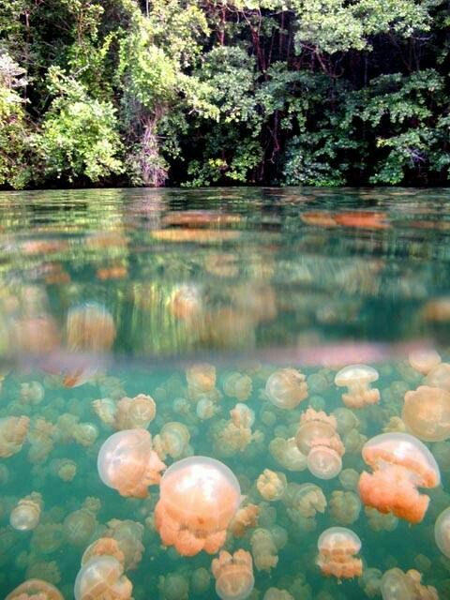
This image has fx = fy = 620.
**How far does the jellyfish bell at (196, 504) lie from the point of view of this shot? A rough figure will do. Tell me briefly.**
It's roughly 0.80 meters from the lens.

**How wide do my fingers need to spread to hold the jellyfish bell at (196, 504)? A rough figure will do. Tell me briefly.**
The jellyfish bell at (196, 504): about 0.10 meters.

